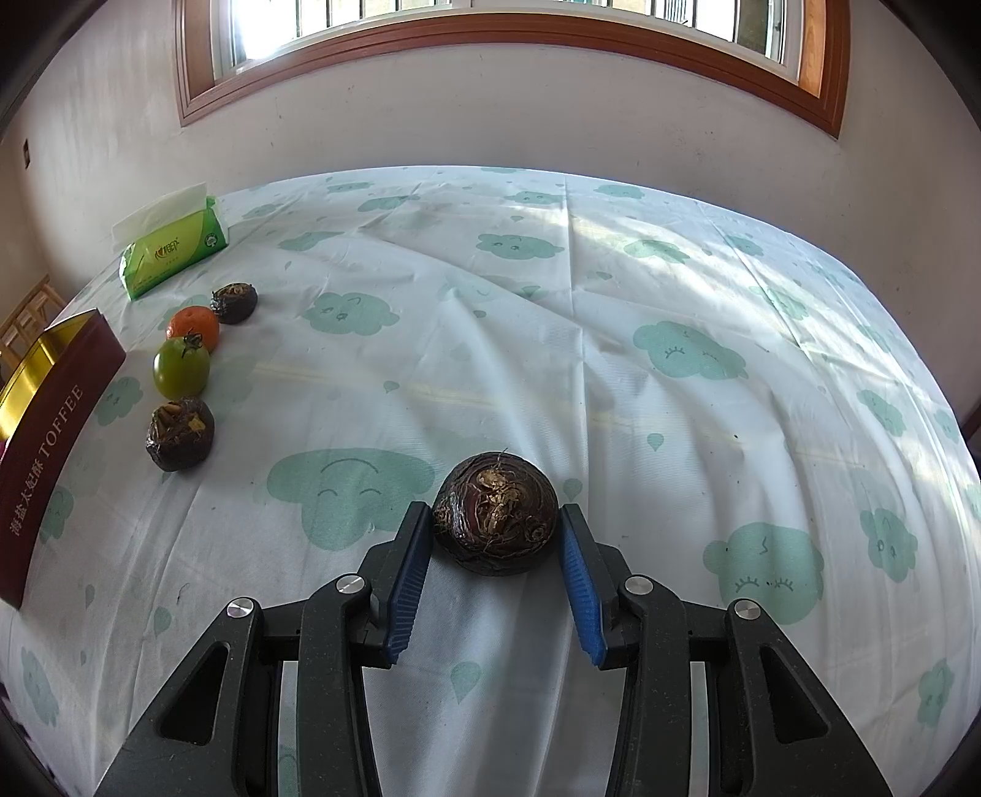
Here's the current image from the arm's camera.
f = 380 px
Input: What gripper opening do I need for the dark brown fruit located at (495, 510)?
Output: 3.8 cm
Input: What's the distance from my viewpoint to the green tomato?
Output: 14.6 cm
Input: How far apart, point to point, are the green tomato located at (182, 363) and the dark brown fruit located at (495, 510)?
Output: 17.6 cm
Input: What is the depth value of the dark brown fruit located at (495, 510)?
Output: 10.4 cm
